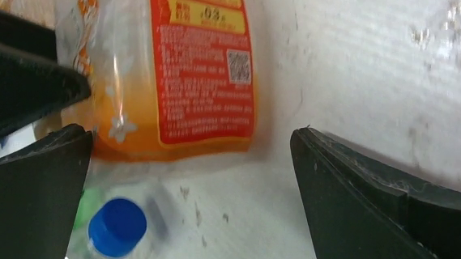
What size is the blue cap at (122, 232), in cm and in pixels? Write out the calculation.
Actual size ≈ 2.9 cm
Edges: (99, 209), (135, 245)
Apparent size = √((135 - 99)² + (245 - 209)²) = 51 px
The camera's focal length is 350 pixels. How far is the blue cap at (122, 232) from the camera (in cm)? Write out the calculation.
Depth = focal length · actual size / apparent size = 350 · 2.9 / 51 = 19.9 cm
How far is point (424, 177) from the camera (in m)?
0.123
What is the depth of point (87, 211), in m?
0.261
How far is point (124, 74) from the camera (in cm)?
13.1
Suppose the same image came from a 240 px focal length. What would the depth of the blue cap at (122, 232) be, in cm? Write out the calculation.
Depth = focal length · actual size / apparent size = 240 · 2.9 / 51 = 13.6 cm
